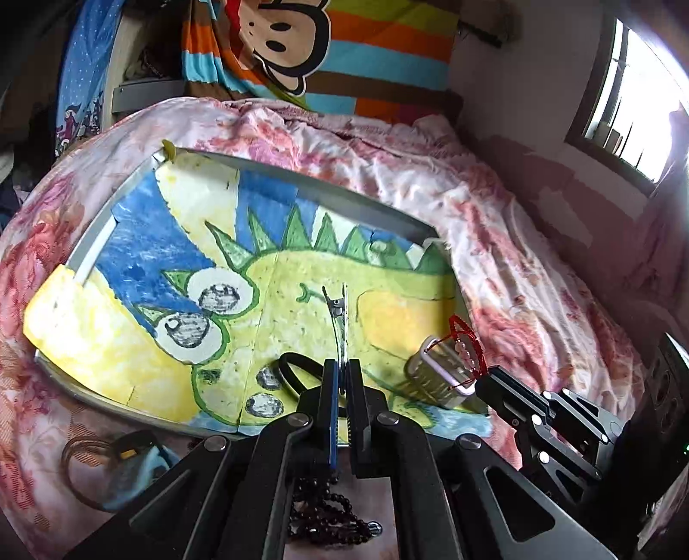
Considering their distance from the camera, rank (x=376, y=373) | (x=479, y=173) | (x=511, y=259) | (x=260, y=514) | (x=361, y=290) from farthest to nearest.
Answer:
(x=479, y=173) > (x=511, y=259) > (x=361, y=290) > (x=376, y=373) > (x=260, y=514)

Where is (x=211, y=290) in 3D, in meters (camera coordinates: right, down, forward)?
(-0.100, -0.007, 0.188)

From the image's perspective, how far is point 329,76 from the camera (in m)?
1.02

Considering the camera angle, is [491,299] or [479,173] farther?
[479,173]

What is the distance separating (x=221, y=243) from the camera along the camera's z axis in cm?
21.4

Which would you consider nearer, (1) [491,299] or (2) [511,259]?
(1) [491,299]

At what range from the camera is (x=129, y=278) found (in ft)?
0.51

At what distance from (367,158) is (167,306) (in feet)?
2.25

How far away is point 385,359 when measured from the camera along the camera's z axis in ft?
0.72

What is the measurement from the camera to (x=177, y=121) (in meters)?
0.31

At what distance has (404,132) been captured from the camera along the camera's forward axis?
1.15 metres

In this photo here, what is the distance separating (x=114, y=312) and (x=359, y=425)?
0.18 metres

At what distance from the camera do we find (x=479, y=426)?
0.568 ft

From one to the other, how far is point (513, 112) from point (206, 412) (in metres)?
1.75

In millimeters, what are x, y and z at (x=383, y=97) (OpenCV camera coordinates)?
(241, -1122, 1141)

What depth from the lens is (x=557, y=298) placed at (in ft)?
1.56

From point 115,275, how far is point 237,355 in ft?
0.38
